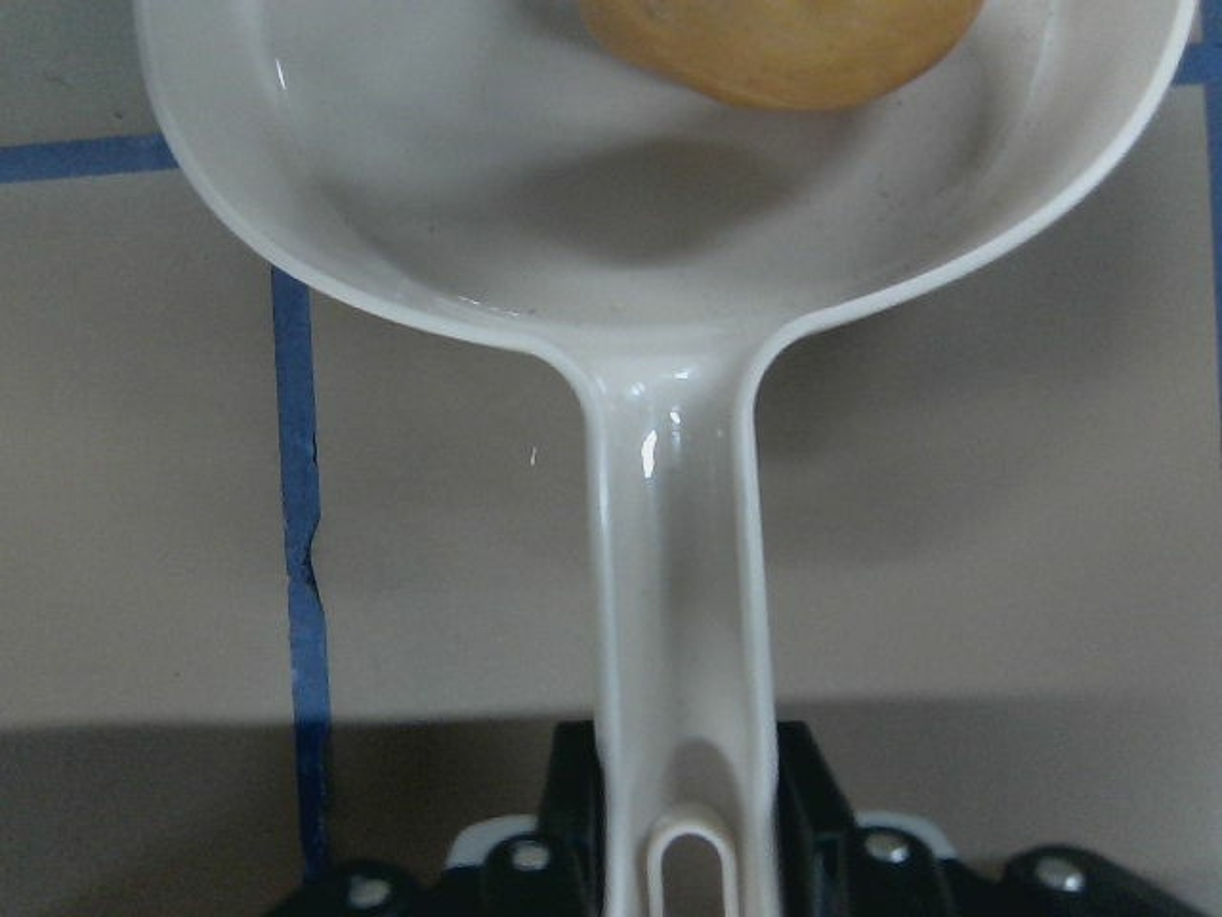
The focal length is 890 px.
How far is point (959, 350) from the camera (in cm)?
22.4
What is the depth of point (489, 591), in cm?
23.5
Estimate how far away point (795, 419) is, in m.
0.228
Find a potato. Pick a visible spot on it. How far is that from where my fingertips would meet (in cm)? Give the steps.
Where the fingertips would meet: at (680, 778), depth ≈ 16.0 cm
Potato: at (785, 37), depth ≈ 18.9 cm
Ahead = object depth − fingertip depth = 18.9 − 16.0 = 2.9 cm
Right of the fingertips ≈ 2.5 cm
Down from the fingertips ≈ -14.7 cm
Total distance = √(ahead² + right² + down²) = √(2.9² + 2.5² + (-14.7)²) = 15.2 cm
